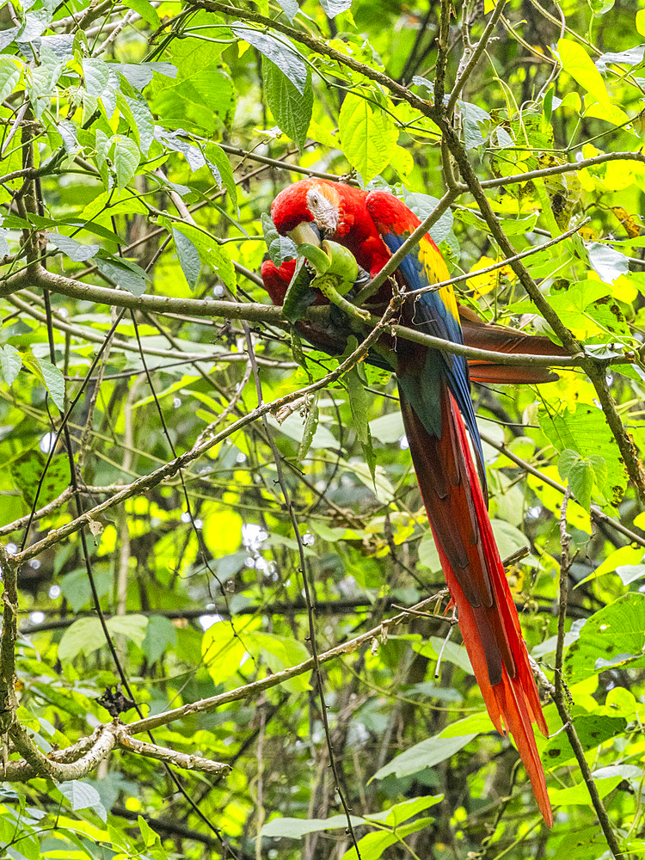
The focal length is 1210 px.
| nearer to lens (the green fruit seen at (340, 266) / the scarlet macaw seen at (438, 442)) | the green fruit |
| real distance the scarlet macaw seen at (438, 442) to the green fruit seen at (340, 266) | 0.30m |
